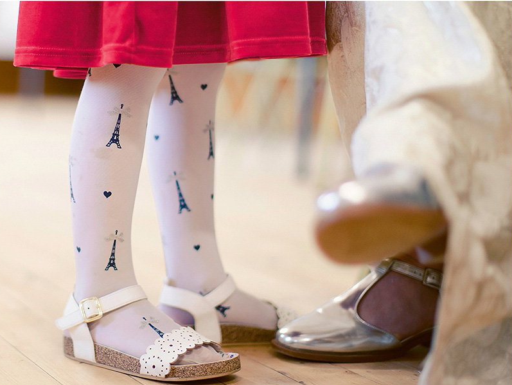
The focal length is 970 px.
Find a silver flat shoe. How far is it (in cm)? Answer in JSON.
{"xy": [349, 327], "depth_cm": 89.4}
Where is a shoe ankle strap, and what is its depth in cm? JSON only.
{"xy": [97, 306], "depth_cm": 85.8}
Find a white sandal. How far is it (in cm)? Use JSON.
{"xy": [153, 353], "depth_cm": 83.1}
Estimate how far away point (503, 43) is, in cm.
76.9
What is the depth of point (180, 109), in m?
0.929
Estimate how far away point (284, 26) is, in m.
0.809
